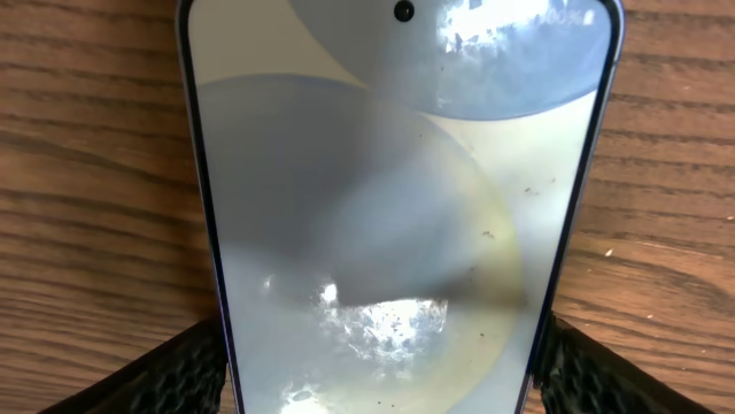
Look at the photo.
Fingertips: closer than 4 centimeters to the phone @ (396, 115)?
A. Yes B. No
B. No
